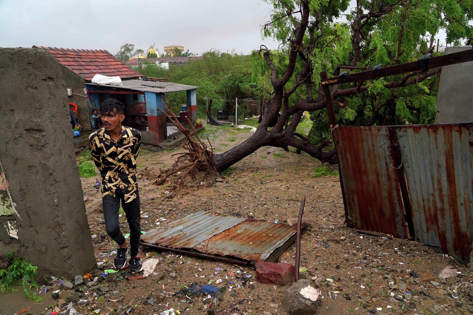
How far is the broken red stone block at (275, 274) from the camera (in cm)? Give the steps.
Edges: (256, 271), (294, 274)
Actual span ≈ 38.2 cm
Span in the image = √((294 - 256)² + (274 - 271)²) = 38 px
Focal length ≈ 320 px
Distance = focal length × actual span / span in the image = 320 × 38.2 / 38 = 321.7 cm
